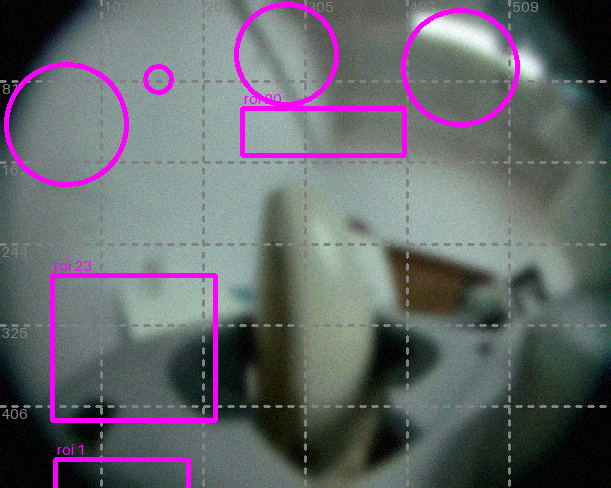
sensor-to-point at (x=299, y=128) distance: 104.4 centimetres
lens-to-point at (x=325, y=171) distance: 163.5 centimetres
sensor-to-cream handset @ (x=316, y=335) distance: 5.4 centimetres
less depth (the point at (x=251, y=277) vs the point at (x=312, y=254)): the point at (x=312, y=254)
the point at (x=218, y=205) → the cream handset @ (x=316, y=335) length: 77.4 centimetres
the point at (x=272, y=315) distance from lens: 8.0 centimetres
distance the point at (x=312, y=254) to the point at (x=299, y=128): 140.2 centimetres
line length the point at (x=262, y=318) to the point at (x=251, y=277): 105.2 centimetres
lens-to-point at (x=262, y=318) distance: 7.8 centimetres
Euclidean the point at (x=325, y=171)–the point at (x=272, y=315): 182.7 centimetres
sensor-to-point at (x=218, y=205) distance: 64.2 centimetres
